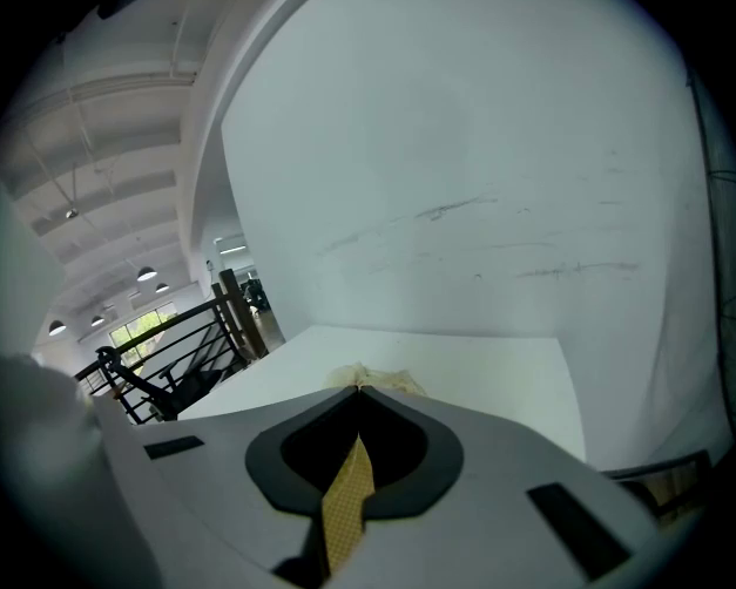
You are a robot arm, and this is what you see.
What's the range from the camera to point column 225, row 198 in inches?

124.9 inches.

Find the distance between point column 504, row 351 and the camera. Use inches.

11.6 inches.

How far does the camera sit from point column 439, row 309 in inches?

16.0 inches.

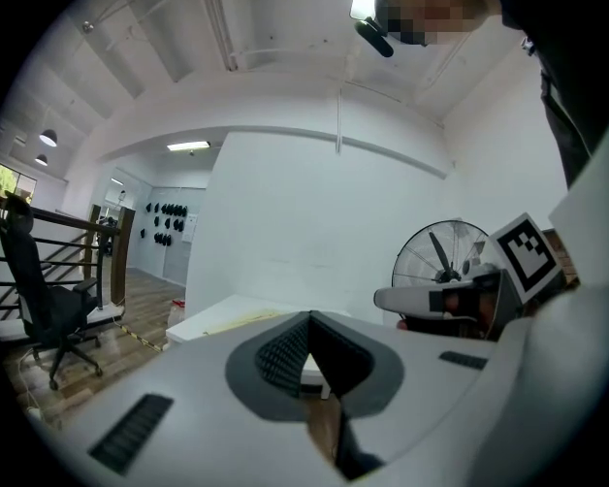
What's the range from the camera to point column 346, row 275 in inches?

39.2 inches.

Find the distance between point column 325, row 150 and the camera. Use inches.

42.8 inches.

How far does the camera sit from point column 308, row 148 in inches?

42.7 inches.

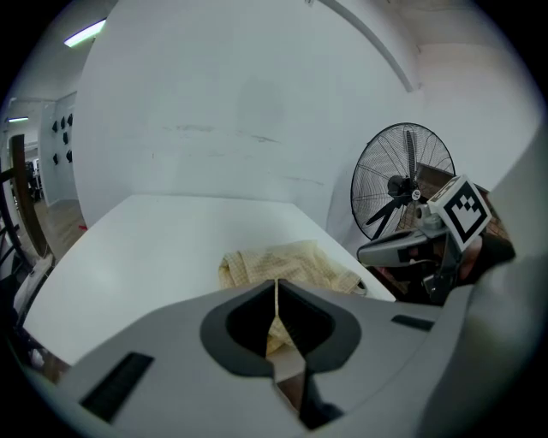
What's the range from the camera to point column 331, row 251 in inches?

15.1 inches.

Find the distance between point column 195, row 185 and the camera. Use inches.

20.1 inches.

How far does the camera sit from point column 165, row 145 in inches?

15.4 inches.

